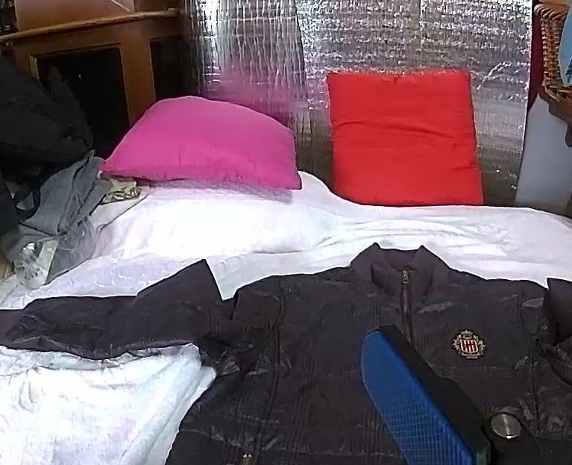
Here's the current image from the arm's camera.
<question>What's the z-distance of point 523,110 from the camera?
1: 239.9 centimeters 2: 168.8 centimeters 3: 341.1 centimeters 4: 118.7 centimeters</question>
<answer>4</answer>
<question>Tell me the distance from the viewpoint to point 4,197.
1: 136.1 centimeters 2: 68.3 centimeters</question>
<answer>2</answer>
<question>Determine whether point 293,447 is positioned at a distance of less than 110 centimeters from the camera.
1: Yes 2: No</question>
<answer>1</answer>
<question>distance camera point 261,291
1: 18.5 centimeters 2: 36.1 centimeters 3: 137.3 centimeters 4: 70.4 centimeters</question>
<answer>4</answer>
